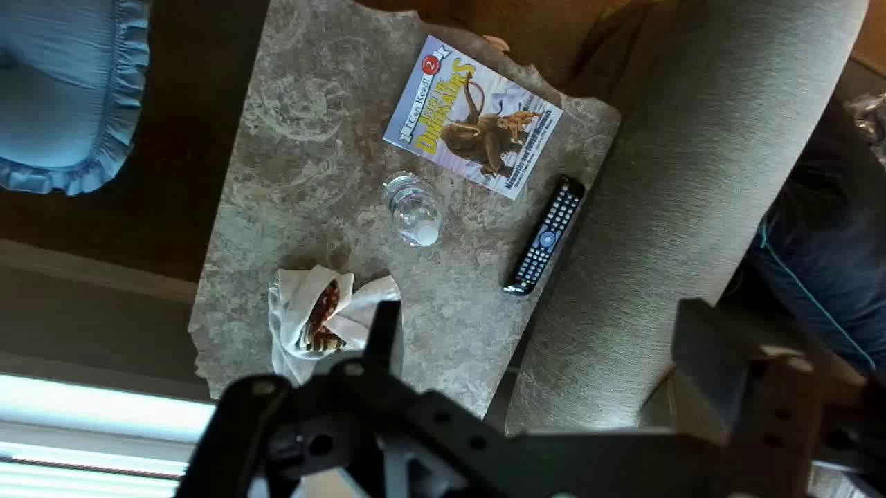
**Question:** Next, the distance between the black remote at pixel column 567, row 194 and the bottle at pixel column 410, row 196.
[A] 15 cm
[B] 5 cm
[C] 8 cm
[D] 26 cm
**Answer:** [D] 26 cm

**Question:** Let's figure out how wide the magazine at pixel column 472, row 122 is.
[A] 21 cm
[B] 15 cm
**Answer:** [B] 15 cm

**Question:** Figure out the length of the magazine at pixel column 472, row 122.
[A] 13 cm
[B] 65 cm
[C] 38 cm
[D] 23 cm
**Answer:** [D] 23 cm

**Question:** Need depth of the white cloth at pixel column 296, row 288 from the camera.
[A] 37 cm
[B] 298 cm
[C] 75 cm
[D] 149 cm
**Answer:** [C] 75 cm

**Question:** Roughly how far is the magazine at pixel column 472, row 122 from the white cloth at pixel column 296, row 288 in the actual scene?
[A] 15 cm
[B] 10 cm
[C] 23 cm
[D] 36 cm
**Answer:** [D] 36 cm

